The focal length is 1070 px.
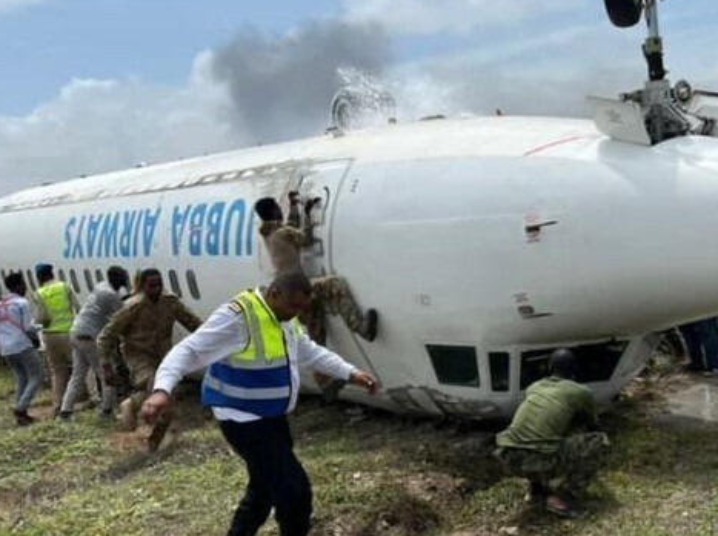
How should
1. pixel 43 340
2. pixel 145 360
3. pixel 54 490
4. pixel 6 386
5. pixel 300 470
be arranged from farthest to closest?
pixel 6 386 > pixel 43 340 > pixel 145 360 > pixel 54 490 > pixel 300 470

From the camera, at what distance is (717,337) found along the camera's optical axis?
11.4m

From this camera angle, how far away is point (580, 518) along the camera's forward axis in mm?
6508

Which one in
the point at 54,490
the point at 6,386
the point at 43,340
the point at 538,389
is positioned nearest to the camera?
the point at 538,389

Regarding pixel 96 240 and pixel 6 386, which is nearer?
pixel 96 240

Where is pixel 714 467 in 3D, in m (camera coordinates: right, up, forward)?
(2.48, -1.39, 7.32)

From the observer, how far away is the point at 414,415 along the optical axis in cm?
944

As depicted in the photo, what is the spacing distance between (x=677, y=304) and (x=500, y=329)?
1.33 meters

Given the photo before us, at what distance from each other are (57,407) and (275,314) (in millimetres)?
7696

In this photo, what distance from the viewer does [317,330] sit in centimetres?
939

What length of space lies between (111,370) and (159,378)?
5.69 meters

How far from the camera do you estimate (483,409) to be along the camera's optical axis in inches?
333

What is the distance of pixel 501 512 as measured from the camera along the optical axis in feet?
22.4

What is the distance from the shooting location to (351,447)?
8.86 meters

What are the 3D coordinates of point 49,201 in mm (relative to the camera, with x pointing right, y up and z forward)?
(-4466, 951, 15758)

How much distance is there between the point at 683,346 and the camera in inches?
455

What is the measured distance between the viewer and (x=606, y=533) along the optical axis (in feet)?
20.4

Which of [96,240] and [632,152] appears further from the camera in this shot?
[96,240]

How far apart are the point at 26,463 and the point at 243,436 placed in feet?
16.8

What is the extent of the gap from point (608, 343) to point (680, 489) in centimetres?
165

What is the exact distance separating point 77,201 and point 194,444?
6.18m

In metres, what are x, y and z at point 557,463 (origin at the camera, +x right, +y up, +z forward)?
(1.23, -1.21, 6.57)
